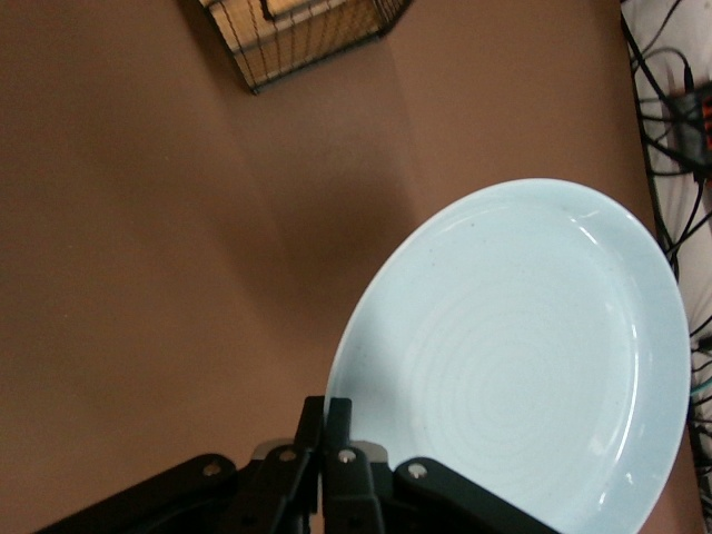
Input: the point at (170,161) vs the pale blue plate seen at (522,356), which is further away
Output: the point at (170,161)
Input: the point at (672,441) vs the point at (135,257), which is further away
Output: the point at (135,257)
Input: the point at (640,18) vs the point at (108,70), which is further away
Output: the point at (640,18)
Input: I need the actual distance from the point at (122,94) to the point at (672,441), not the on-screen one.
Output: roughly 51.1 centimeters
Input: For this image, determine the depth of the point at (94,328).
Output: roughly 47.0 centimeters
Input: The pale blue plate seen at (522,356) to the point at (135,257), how far?
Output: roughly 41.6 centimeters
Input: Depth reading at the point at (122,94)?
Output: roughly 42.4 centimeters
